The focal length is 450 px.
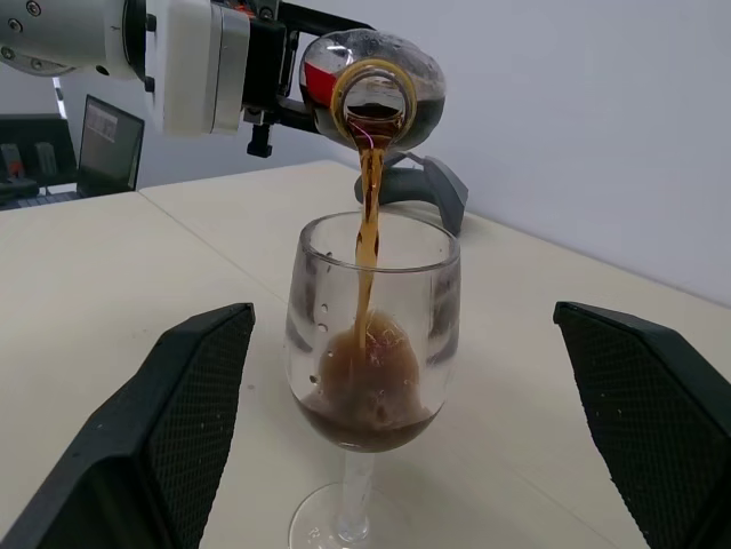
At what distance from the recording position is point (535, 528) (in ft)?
0.81

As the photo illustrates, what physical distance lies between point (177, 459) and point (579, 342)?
0.08 meters

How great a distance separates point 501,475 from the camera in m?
0.28

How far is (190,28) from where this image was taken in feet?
0.52

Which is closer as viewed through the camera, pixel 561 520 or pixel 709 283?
pixel 561 520

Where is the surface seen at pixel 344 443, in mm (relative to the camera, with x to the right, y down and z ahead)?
(-5, 63, 168)

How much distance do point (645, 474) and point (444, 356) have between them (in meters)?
0.10

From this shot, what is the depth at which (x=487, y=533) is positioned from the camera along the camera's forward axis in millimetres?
243

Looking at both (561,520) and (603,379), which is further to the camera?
(561,520)

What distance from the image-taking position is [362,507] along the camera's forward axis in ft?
0.78

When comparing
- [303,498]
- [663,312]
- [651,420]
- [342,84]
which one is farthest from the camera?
[663,312]

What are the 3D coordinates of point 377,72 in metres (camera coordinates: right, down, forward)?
(0.007, -0.068, 0.149)

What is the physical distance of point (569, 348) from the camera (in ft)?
0.32

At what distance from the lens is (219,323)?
0.08 m

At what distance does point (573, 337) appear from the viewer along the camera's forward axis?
0.313 ft

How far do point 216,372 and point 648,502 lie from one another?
0.244 ft
